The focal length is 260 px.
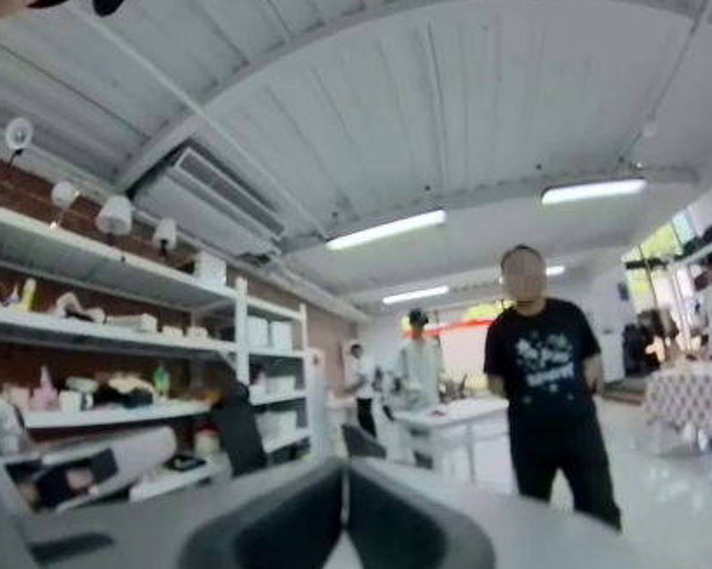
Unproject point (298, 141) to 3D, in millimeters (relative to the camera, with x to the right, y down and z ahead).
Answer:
(-449, -1159, 2005)

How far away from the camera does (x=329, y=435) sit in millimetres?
2960

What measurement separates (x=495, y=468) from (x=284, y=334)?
257.8 centimetres

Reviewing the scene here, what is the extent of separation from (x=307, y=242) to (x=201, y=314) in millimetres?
1567

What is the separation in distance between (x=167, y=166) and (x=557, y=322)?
248.3cm

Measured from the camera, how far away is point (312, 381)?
111.92 inches

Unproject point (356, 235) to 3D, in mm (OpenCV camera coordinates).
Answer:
(2, -500, 2685)

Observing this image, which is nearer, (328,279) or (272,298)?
(272,298)

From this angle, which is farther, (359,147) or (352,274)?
(352,274)

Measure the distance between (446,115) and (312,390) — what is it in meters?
2.94

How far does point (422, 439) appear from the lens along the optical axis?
179.3 centimetres

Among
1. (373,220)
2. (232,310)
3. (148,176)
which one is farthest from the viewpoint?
(373,220)

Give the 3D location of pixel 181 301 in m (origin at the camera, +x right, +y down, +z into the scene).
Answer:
(-1.444, 0.103, 1.925)

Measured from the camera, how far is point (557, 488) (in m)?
1.38

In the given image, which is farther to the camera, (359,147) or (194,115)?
(359,147)

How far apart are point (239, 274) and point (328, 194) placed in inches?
57.56

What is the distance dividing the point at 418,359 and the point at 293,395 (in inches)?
49.96

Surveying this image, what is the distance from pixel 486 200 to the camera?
2.62 meters

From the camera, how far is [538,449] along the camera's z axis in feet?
2.58

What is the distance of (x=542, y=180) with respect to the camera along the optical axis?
2480 millimetres

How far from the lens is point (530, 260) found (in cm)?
96.5

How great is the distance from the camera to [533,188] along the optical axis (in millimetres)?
2478

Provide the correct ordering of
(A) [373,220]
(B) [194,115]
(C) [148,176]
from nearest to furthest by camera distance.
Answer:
1. (B) [194,115]
2. (C) [148,176]
3. (A) [373,220]
